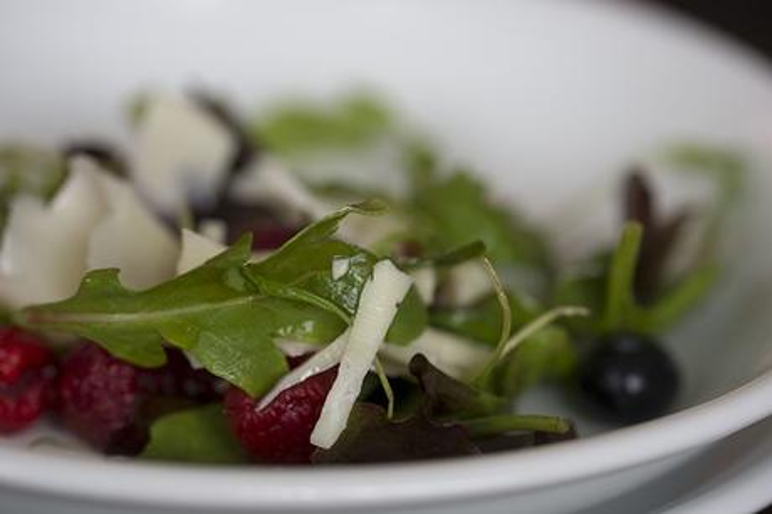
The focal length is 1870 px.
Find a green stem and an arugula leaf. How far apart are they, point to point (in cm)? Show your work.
Green stem: pixel (514, 425), depth ≈ 26.5 cm
Arugula leaf: pixel (230, 306), depth ≈ 26.1 cm
Offset in the image plane ≈ 4.3 cm
Depth offset = 26.5 − 26.1 = 0.4 cm
Distance = √(offset in the image plane² + depth offset²) = √(4.3² + 0.4²) = 4.3 cm
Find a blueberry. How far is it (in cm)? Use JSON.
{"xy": [628, 378], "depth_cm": 30.5}
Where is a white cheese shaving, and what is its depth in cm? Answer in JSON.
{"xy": [361, 348], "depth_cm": 25.5}
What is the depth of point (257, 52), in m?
0.393
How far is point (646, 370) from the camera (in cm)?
30.6
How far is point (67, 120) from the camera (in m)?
0.378
